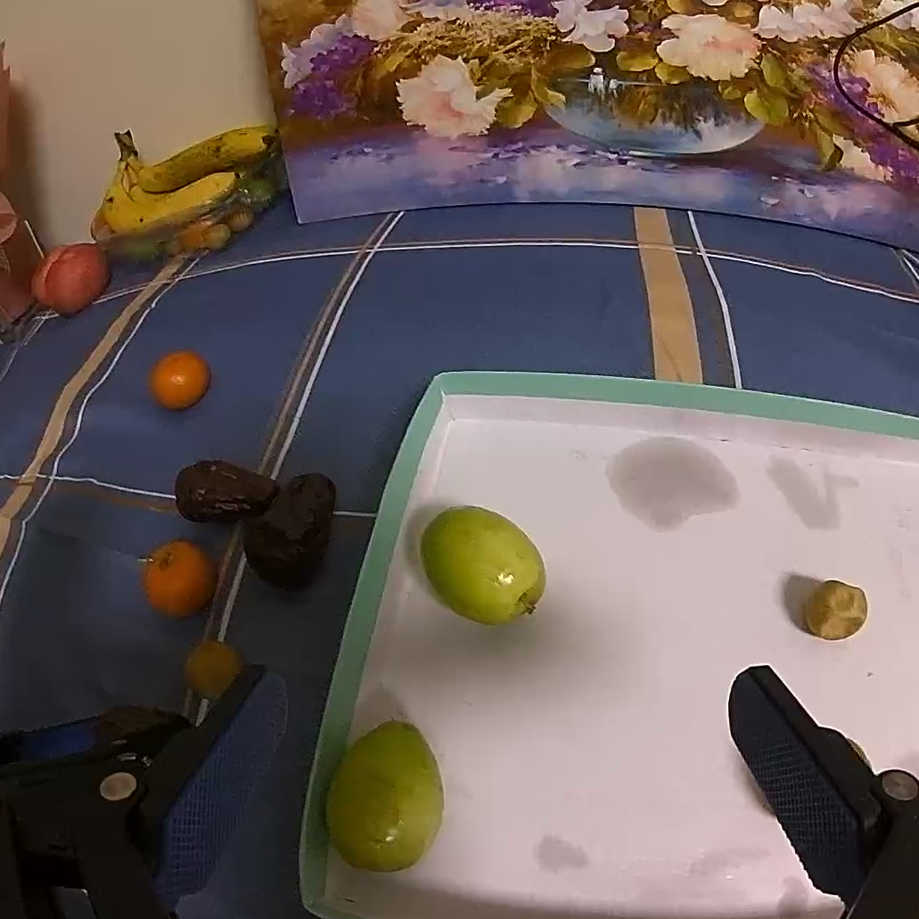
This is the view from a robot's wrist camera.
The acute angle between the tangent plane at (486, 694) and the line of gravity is 90°.
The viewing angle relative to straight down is 38°.
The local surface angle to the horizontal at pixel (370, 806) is 6°.
